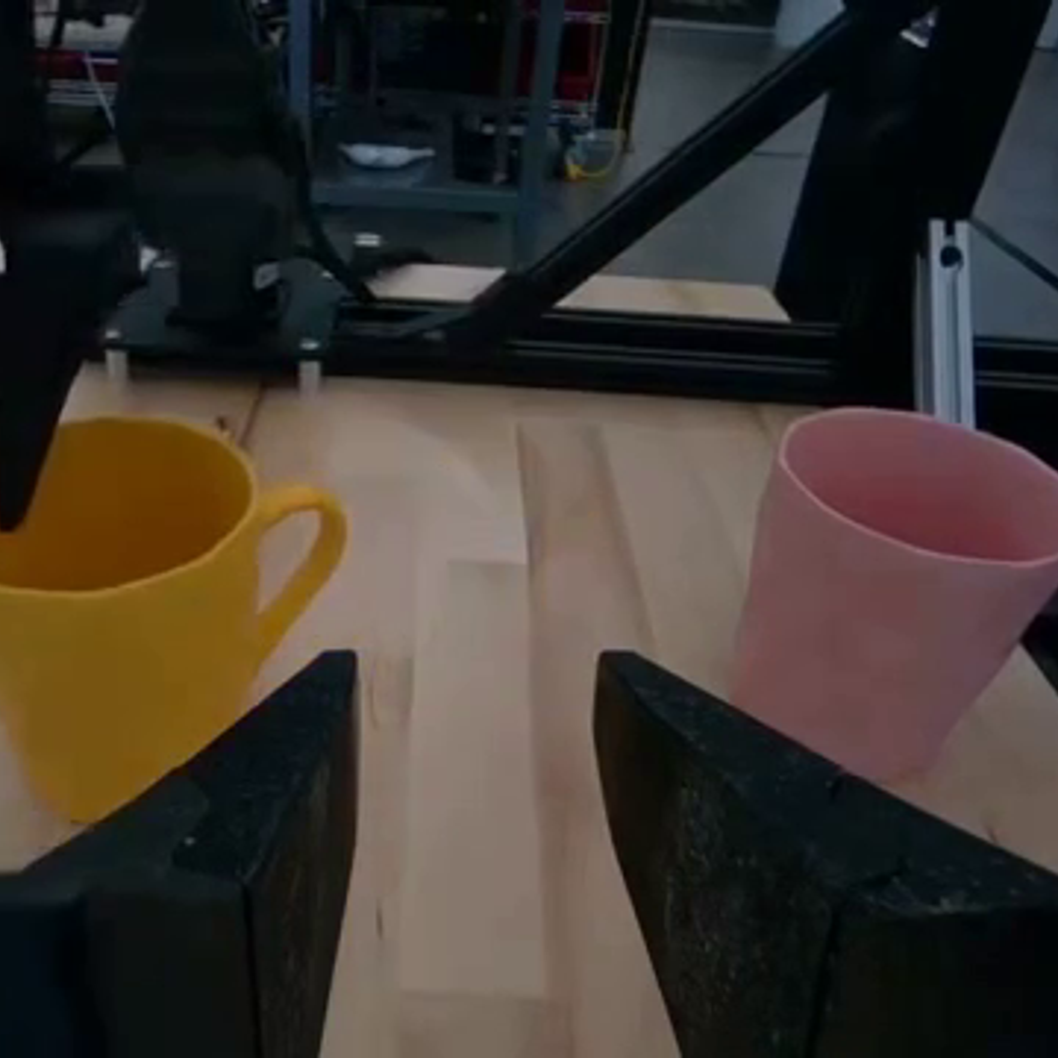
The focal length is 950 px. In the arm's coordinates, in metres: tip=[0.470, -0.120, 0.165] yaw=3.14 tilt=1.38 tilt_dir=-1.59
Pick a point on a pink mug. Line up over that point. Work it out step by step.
Pink mug: pixel (912, 615)
Where the gripper would land: below the image
Error right in the image ≈ 0.140 m
Error up in the image ≈ 0.137 m
Image right, in the arm's axes = (cos(yaw), sin(yaw)) = (cos(3.14), sin(3.14)) = (-1.000, 0.002)
Image up, in the arm's axes = (-sin(yaw), cos(yaw)) = (-0.002, -1.000)
Move = error right × image right + error up × image up = 0.140 × (-1.000, 0.002) + 0.137 × (-0.002, -1.000) = (-0.140, -0.137) m
New position = tip + move = (0.470, -0.120) + (-0.140, -0.137) = (0.330, -0.257) m
Distance to move = √((-0.140)² + (-0.137)²) = 0.196 m
Lined up before the move (within 0.02 m)? 0.196 ≥ 0.02, so no
